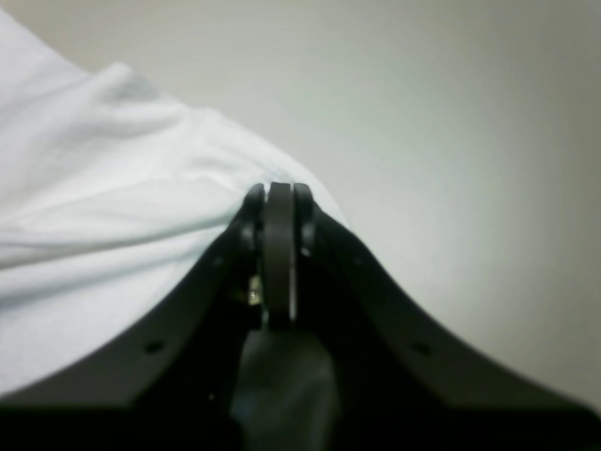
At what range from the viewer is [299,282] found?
0.096m

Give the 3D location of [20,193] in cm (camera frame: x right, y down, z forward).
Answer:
(-8.8, -1.0, 10.9)

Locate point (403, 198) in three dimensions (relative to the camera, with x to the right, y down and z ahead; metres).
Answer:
(0.039, -0.010, 0.129)

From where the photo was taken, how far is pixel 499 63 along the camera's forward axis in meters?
0.157

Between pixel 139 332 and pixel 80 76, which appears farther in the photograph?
pixel 80 76

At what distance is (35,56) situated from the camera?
12.0cm

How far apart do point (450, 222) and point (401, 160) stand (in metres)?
0.030

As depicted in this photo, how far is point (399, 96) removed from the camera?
141mm

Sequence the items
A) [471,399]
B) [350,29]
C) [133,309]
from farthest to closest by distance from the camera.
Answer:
[350,29], [133,309], [471,399]

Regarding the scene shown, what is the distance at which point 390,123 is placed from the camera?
13.7 cm

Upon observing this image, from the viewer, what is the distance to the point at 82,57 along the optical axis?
0.398ft

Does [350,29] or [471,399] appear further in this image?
[350,29]

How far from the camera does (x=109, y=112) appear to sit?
0.119m

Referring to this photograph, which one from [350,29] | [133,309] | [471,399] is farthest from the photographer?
[350,29]

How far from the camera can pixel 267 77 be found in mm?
132

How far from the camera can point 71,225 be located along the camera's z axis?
108mm

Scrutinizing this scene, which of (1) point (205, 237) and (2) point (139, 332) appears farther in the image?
(1) point (205, 237)

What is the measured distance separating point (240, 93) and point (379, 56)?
62mm

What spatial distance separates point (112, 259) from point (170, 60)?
0.074 m

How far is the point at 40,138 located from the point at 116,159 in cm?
2.3

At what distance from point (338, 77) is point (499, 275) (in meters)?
0.099

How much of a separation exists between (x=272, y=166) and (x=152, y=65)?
0.056 m

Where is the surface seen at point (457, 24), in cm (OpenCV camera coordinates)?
(7.4, -9.5, 15.9)
